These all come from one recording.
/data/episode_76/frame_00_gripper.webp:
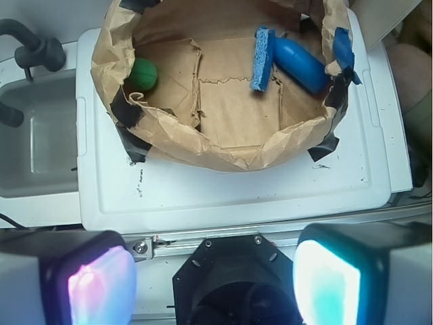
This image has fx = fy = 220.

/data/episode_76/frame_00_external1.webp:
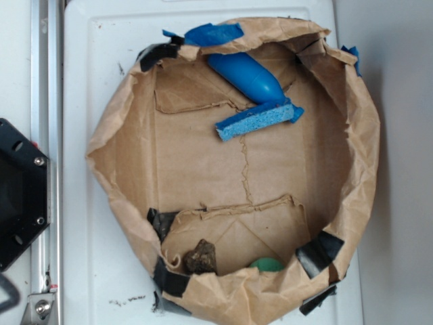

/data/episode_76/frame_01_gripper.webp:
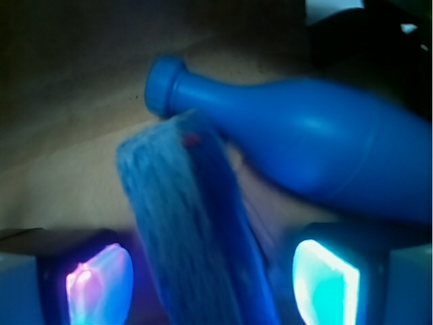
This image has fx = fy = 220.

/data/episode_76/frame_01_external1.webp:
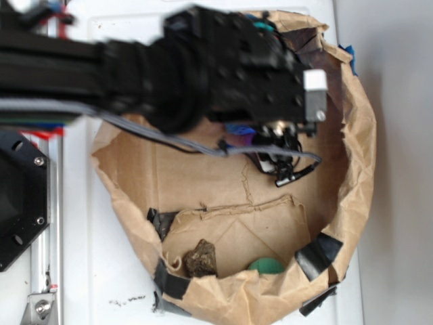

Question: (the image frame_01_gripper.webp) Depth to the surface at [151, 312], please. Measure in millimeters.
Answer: Approx. 70 mm

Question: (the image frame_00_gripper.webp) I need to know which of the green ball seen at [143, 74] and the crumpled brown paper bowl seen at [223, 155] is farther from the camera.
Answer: The green ball

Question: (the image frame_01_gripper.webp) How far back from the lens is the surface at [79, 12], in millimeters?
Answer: Approx. 62 mm

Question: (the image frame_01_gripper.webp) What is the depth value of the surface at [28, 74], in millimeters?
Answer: Approx. 65 mm

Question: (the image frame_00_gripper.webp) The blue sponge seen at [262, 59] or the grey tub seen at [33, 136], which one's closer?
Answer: The blue sponge

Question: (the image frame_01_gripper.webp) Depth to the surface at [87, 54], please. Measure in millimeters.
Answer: Approx. 68 mm

